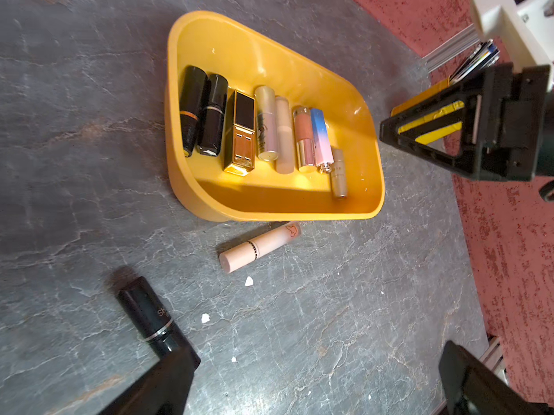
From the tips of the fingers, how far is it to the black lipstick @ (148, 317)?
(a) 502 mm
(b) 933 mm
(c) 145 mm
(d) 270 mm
c
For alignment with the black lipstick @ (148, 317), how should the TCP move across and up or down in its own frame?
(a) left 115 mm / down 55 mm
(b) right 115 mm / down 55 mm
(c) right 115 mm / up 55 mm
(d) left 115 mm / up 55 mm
a
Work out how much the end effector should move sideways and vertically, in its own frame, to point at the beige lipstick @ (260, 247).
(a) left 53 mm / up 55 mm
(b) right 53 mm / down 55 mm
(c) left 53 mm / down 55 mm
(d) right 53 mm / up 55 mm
c
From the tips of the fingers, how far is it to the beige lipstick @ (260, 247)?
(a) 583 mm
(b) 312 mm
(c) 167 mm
c
